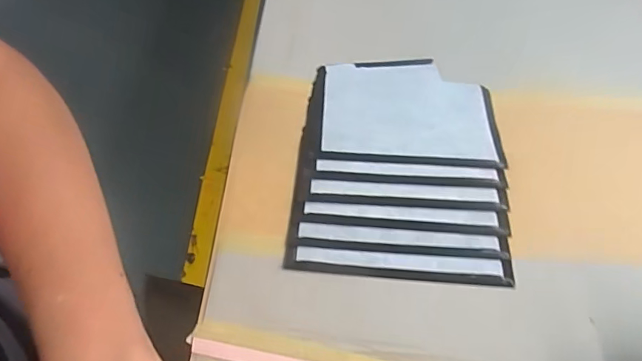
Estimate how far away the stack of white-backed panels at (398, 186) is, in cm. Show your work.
Endpoints: (294, 185), (508, 185)
Actual span: about 18.9 cm
Span in the image = 508 - 294 = 214 px
Focal length: about 460 px
Depth = focal length * actual span / span in the image = 460 * 18.9 / 214 = 40.6 cm
